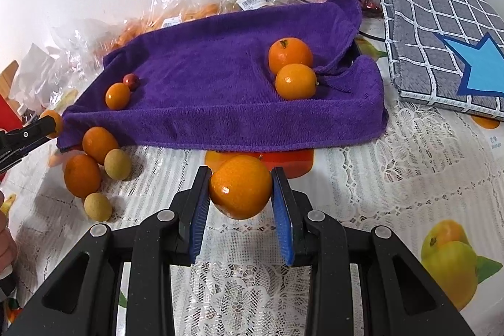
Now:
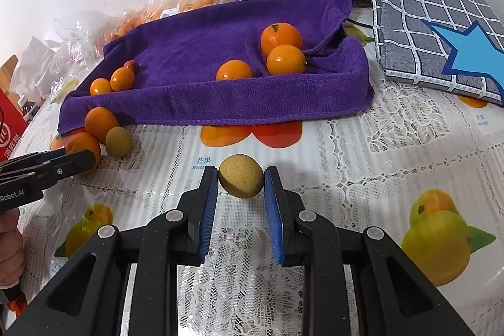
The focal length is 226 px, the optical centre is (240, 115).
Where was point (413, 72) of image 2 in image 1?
[429, 93]
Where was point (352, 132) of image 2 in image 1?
[365, 160]
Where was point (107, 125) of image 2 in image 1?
[106, 147]
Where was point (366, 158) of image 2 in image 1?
[380, 189]
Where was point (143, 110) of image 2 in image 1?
[143, 132]
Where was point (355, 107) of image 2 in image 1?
[369, 134]
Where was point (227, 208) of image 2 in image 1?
[234, 243]
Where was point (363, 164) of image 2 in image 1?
[376, 196]
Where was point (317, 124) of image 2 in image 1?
[329, 152]
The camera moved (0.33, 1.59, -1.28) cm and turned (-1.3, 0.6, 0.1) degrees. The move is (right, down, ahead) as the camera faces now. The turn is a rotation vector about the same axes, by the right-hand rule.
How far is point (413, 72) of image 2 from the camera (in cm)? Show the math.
Same point in image 1: (429, 93)
Lens distortion: too large to triangulate
Estimated depth ≈ 15.2 cm
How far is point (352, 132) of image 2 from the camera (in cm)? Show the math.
Same point in image 1: (365, 160)
Lens distortion: too large to triangulate
Estimated depth ≈ 15.2 cm
